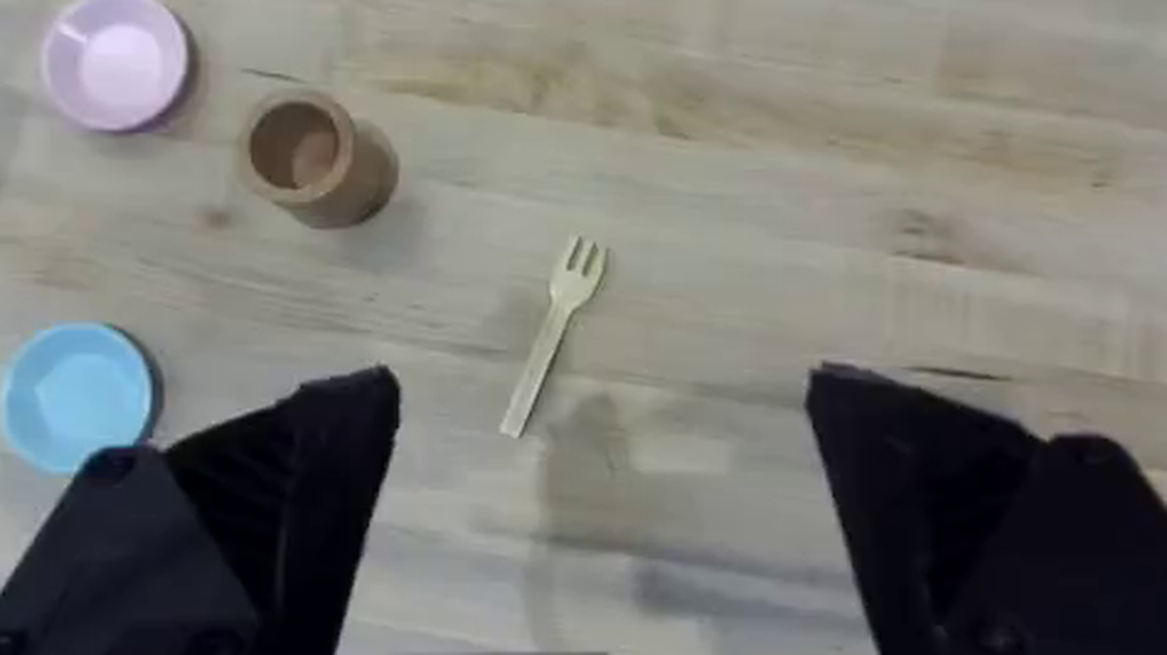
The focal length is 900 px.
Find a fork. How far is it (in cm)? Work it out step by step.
Position in the image: (555, 333)
Endpoints: (500, 431), (594, 242)
Span in the image = sqrt((594 - 500)^2 + (431 - 242)^2) = 211 px
Actual span: about 11.3 cm
Distance = focal length * actual span / span in the image = 900 * 11.3 / 211 = 48.2 cm
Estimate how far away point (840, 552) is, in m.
0.467
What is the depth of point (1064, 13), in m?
0.497
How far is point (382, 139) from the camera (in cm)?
49.4
